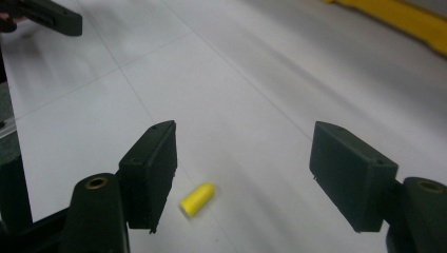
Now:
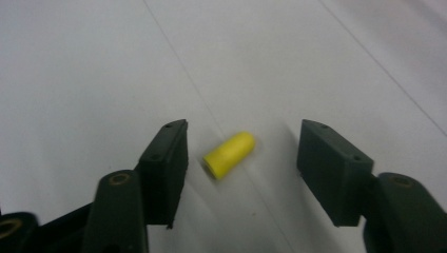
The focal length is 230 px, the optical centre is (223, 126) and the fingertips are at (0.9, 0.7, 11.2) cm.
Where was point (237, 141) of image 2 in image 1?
[202, 189]
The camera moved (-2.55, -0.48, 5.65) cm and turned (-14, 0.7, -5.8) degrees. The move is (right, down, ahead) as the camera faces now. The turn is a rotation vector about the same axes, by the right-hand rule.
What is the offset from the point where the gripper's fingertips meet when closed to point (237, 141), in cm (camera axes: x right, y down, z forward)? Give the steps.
Match in image 1: (202, 189)
Lens distortion: small
With the camera's turn undone = (202, 189) rotated by (14, -0.7, 5.8) degrees = (197, 129)
Parallax in x = 197 − 237 = -40 px
Pixels from centre = 197 − 223 = -26 px
Depth = (focal length × move right − pixels from centre × move ahead) / parallax = (230 × (-2.55) − (-26) × 5.65) / (-40) = (-586.5 − (-146.9)) / (-40) = -439.6 / (-40) = 11.0 cm
Right of the camera = (x − centre x) × depth / focal length = (237 − 223) × 11.0 / 230 = 0.7 cm
Down from the camera = (y − centre y) × depth / focal length = (141 − 126) × 11.0 / 230 = 0.7 cm
Offset = (right, down, depth) − fingertips = (0.7, 0.7, 11.0) − (0.9, 0.7, 11.2) = (-0.2, 0.0, -0.2) cm
Between the fingers? yes
